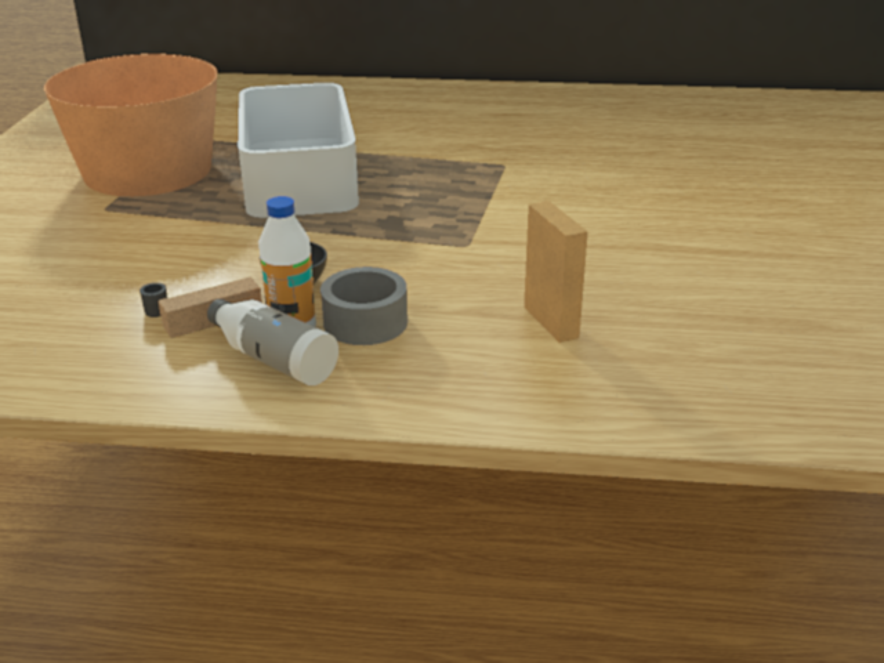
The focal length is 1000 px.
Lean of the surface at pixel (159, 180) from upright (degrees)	12
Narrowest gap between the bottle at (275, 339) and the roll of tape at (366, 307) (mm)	42
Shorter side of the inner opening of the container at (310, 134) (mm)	148
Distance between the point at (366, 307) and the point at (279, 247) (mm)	115
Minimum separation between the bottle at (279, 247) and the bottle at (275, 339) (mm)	7
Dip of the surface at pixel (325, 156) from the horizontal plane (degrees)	90
